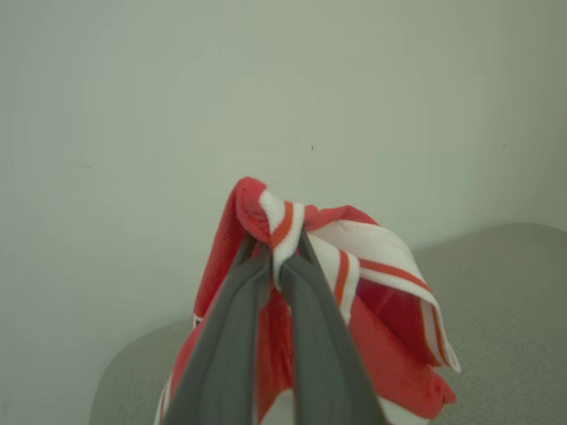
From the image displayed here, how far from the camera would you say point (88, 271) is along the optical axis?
1.380ft

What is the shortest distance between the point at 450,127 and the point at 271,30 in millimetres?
345

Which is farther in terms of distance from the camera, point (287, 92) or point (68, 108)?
point (287, 92)

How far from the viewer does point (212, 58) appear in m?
0.334

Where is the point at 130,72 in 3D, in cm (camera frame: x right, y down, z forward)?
(-17.2, -15.8, 31.2)

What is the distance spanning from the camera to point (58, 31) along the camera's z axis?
27.0 centimetres

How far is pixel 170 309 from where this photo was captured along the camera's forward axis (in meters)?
0.441

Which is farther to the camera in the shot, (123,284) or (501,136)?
(501,136)

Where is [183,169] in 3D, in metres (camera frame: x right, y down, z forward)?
(-0.138, -0.060, 0.393)

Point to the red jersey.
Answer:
(385, 349)

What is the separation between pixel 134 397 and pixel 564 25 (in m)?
0.826

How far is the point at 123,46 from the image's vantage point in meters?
0.297

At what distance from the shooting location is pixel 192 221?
436 mm

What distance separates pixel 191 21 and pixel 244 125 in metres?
0.133

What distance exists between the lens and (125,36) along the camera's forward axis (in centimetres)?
29.3

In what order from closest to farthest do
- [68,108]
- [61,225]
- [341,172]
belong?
1. [68,108]
2. [61,225]
3. [341,172]

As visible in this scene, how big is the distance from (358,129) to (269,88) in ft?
0.518

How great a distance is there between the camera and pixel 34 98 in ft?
0.957
